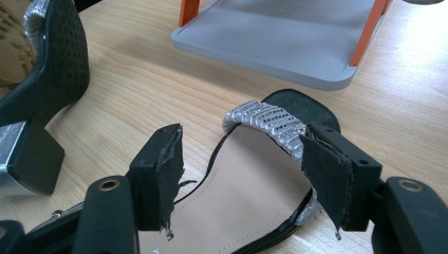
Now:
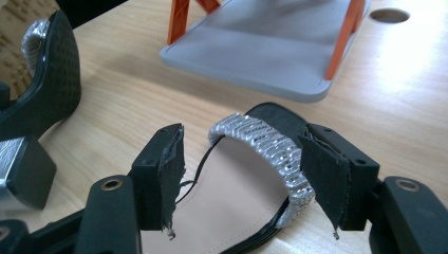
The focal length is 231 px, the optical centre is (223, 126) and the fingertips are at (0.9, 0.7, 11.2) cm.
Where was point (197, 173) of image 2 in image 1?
[209, 163]
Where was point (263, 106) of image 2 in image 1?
[282, 93]
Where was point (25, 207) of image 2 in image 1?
[32, 193]
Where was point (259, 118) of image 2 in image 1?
[278, 105]
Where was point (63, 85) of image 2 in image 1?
[68, 67]
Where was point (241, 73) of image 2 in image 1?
[257, 57]
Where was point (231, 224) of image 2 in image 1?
[247, 220]
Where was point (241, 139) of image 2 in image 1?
[260, 127]
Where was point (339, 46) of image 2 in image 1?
[368, 29]
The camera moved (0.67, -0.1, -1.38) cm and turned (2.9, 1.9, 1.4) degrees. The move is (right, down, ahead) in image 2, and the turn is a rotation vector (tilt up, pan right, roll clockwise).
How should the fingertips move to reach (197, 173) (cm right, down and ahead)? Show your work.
Match in image 1: (209, 163)
Lens distortion: small
With the camera's turn undone = (209, 163) rotated by (-2.9, -1.9, -1.4) degrees = (202, 176)
Parallax in x = 202 − 197 = 5 px, too small to triangulate
Estimated depth ≈ 19.4 cm
Right of the camera = (x − centre x) × depth / focal length = (197 − 223) × 19.4 / 231 = -2.2 cm
Down from the camera = (y − centre y) × depth / focal length = (173 − 126) × 19.4 / 231 = 3.9 cm
From the fingertips = (right, down, depth) − fingertips = (-2.2, 3.9, 19.4) − (0.9, 0.7, 11.2) = (-3.1, 3.2, 8.2) cm
Between the fingers? no
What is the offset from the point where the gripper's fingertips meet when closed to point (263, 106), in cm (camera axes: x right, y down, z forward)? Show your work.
Match in image 1: (282, 93)
Lens distortion: small
With the camera's turn undone = (282, 93) rotated by (-2.9, -1.9, -1.4) degrees = (273, 104)
Parallax in x = 273 − 263 = 10 px
Pixels from centre = 273 − 223 = 50 px
Depth = (focal length × move right − pixels from centre × move ahead) / parallax = (231 × 0.67 − 50 × (-1.38)) / 10 = (154.77 − (-69)) / 10 = 223.77 / 10 = 22.4 cm
Right of the camera = (x − centre x) × depth / focal length = (263 − 223) × 22.4 / 231 = 3.9 cm
Down from the camera = (y − centre y) × depth / focal length = (106 − 126) × 22.4 / 231 = -1.9 cm
From the fingertips = (right, down, depth) − fingertips = (3.9, -1.9, 22.4) − (0.9, 0.7, 11.2) = (3.0, -2.6, 11.2) cm
Between the fingers? no
